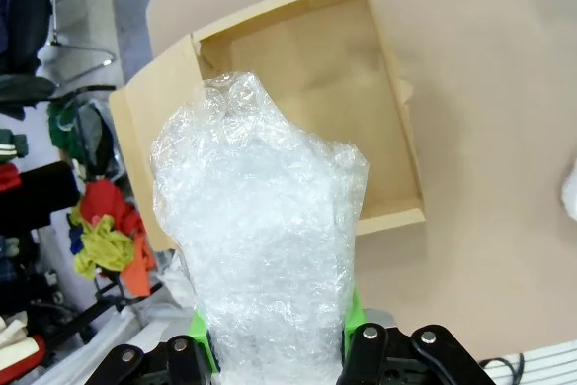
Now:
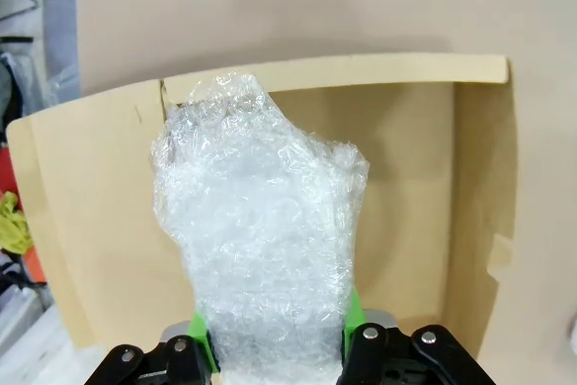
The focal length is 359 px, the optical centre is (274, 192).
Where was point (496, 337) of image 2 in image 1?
[485, 205]
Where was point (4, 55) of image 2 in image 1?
[91, 101]
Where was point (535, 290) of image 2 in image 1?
[505, 153]
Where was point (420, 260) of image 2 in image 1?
[387, 133]
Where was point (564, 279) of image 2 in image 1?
[533, 141]
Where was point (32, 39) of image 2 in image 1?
[114, 87]
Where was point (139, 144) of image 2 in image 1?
[185, 67]
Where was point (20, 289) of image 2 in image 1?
[118, 311]
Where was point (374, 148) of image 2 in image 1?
[331, 60]
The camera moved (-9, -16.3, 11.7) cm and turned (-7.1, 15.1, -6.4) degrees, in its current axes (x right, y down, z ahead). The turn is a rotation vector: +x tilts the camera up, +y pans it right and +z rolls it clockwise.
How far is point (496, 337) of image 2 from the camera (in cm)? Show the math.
Match in image 1: (485, 205)
Lens distortion: too large to triangulate
Depth by eye ≈ 30.2 cm
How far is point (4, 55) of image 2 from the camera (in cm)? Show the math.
Match in image 1: (91, 101)
Lens distortion: too large to triangulate
Depth by eye ≈ 98.5 cm
